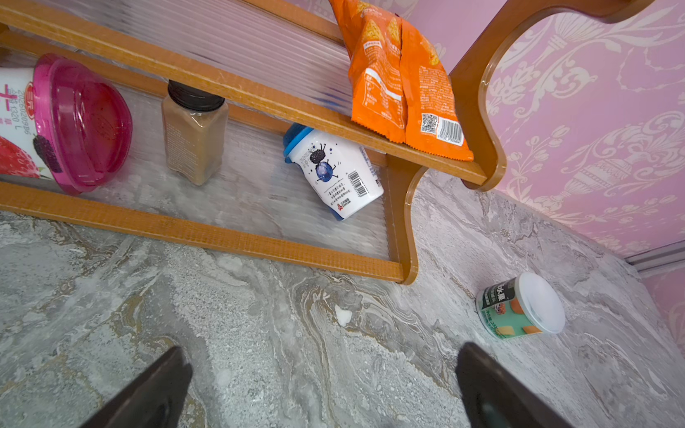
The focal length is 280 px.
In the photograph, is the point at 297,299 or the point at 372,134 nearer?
the point at 372,134

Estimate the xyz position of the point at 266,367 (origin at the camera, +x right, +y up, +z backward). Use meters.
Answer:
(-0.068, -0.127, -0.247)

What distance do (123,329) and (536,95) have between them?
23.57 inches

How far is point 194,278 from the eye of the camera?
251mm

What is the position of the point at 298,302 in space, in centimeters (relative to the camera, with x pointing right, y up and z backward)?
(-4.6, -8.5, -28.8)

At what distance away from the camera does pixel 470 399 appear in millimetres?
94

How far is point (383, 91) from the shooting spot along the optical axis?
212mm

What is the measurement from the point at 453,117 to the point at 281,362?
10.17 inches

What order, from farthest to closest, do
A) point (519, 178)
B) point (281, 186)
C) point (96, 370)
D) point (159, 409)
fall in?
1. point (519, 178)
2. point (281, 186)
3. point (96, 370)
4. point (159, 409)

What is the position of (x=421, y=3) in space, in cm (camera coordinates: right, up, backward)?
(10.8, 27.1, -37.7)

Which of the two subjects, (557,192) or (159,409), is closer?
(159,409)

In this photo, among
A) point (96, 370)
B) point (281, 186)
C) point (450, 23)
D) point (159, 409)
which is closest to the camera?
point (159, 409)

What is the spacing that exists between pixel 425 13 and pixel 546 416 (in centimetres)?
44.6

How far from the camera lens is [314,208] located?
351 mm

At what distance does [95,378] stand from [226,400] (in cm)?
9.4

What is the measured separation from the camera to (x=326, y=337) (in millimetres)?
286

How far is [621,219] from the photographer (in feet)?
2.125

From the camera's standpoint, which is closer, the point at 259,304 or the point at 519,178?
the point at 259,304

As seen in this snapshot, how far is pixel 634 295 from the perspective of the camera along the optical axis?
2.077 ft

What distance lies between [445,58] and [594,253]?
542 millimetres

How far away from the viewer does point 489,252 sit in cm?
47.9

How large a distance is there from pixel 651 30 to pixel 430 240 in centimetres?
37.6

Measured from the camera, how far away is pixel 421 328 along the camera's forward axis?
0.345 metres
